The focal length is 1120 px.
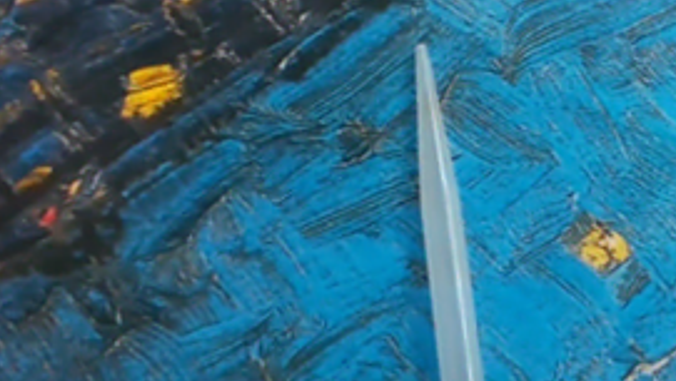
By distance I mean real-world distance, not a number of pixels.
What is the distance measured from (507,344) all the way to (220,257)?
0.243ft

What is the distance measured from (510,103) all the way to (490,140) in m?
0.011

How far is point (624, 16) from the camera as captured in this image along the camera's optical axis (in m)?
0.286

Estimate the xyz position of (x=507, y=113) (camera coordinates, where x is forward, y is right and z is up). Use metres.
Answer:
(0.284, 0.043, 0.020)

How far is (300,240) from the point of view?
0.283 metres

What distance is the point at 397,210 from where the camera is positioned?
28.3 centimetres

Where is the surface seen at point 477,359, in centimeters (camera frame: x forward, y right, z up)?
(27.2, 3.4, -4.1)

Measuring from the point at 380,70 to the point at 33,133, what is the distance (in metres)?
0.086

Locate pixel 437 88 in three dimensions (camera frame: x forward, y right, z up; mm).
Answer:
(287, 25, 26)

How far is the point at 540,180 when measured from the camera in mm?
282

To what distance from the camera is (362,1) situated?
0.291 metres

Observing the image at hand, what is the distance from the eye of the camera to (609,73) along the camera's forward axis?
0.933 feet

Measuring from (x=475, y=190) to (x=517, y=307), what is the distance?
31mm

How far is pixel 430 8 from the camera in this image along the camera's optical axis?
0.950ft

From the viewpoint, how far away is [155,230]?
0.286 meters

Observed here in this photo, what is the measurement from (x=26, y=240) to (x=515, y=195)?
120 mm

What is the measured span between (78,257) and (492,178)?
10.3 centimetres

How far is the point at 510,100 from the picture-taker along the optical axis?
28.5 centimetres
